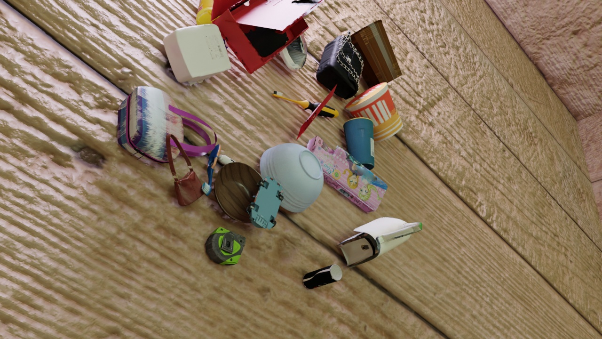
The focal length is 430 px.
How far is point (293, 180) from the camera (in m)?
0.848
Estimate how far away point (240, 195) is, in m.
0.787
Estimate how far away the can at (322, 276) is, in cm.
82.6
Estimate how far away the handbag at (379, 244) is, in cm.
93.0
